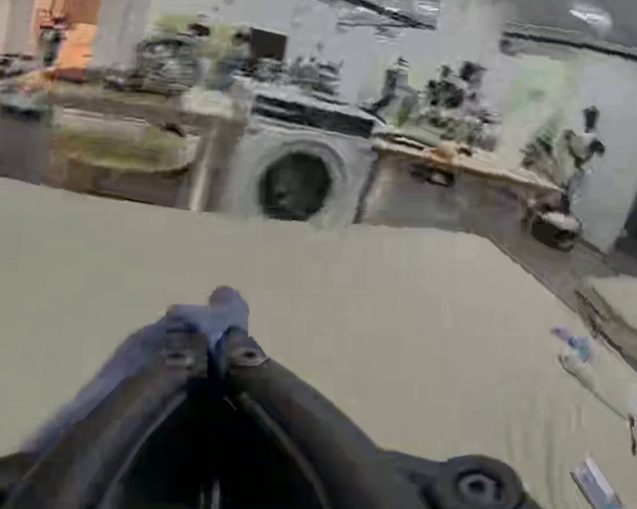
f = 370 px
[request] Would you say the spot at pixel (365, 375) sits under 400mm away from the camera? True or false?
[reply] False
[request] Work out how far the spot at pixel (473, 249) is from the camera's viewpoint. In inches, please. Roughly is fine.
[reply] 53in
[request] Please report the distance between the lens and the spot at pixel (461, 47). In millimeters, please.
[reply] 5946mm
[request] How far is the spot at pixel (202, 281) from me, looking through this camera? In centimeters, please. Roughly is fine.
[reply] 72cm
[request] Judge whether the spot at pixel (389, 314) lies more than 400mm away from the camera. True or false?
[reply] True
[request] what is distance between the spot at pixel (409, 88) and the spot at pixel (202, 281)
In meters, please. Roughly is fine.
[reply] 6.73m
